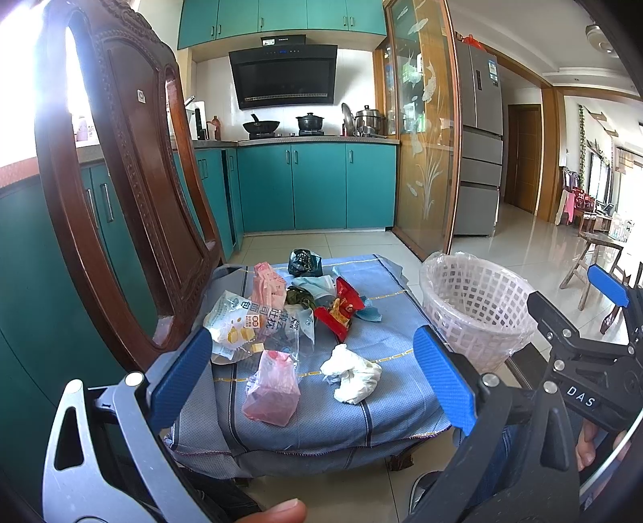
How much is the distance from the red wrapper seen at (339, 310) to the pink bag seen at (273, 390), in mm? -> That's roughly 182 millimeters.
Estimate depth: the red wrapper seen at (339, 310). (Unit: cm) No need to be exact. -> 39 centimeters.
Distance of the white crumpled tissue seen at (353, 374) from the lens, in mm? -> 275 millimeters.
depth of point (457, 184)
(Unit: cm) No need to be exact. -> 110 centimeters.
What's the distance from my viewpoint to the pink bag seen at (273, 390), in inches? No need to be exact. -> About 9 inches.
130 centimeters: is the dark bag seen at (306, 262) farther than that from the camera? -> nope
